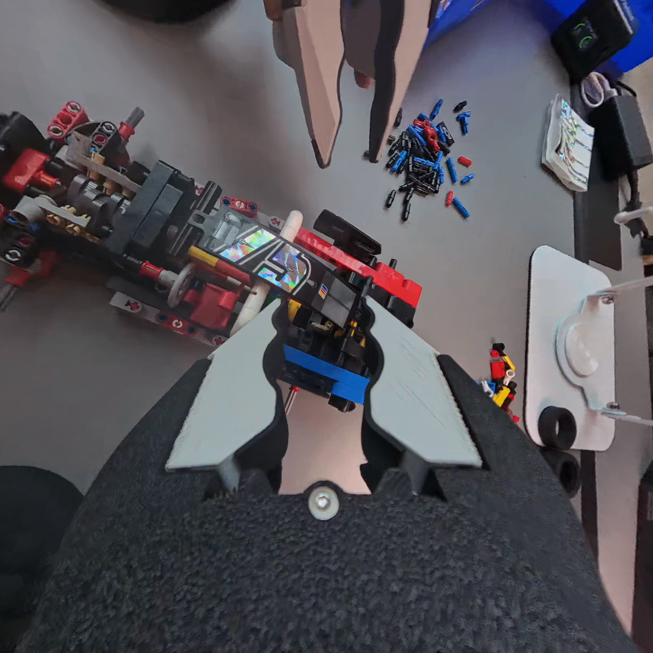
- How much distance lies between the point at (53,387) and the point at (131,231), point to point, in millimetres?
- 99 millimetres
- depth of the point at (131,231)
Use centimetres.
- 12.4 centimetres
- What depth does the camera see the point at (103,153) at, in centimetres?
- 14.5 centimetres
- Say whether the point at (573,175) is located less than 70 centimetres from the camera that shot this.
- Yes
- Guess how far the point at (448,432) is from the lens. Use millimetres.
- 69 millimetres
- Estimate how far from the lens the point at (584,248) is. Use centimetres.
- 36.1 centimetres
